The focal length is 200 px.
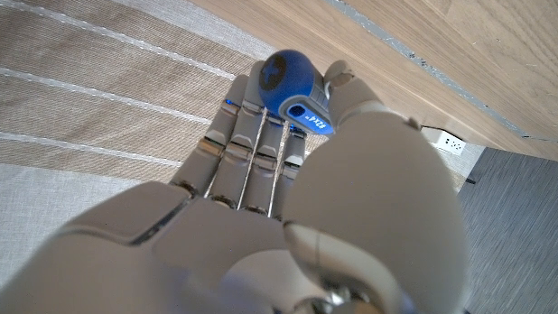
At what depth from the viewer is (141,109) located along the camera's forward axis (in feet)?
1.412

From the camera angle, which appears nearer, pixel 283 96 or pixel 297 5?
pixel 283 96

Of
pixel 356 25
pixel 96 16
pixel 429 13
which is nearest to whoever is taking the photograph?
pixel 429 13

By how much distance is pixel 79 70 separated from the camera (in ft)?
1.264

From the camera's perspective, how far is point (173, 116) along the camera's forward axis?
45.2cm

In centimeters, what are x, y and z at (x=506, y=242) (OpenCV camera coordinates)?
(152.1, 52.8, 132.1)

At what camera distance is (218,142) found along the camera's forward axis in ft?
0.356

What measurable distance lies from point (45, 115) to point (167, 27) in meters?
0.280

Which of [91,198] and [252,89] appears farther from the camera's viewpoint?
[91,198]

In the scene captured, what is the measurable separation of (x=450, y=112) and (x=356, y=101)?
52.9cm

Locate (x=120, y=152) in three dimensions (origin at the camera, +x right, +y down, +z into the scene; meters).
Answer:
(-0.345, -0.009, 0.438)

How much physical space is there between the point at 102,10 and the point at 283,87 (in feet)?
1.555

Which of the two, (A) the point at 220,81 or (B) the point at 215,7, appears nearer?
(B) the point at 215,7

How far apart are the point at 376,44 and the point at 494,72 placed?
0.487 ft

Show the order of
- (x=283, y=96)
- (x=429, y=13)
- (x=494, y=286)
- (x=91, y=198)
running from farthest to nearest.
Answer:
(x=494, y=286) → (x=91, y=198) → (x=429, y=13) → (x=283, y=96)

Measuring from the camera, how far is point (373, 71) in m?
0.403

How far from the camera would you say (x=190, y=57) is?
43.6 cm

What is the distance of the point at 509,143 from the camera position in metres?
0.530

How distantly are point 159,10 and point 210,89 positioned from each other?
159mm

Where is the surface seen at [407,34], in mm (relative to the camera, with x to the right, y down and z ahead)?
(160, -140, 253)

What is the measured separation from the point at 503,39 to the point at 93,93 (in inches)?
24.50

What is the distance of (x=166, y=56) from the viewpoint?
423 millimetres

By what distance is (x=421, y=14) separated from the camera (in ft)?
0.701
